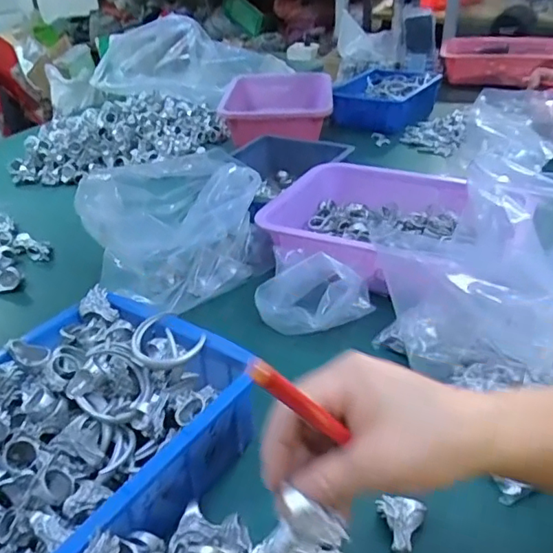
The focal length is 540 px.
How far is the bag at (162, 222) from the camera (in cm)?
68.7
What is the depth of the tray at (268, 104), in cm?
116.2
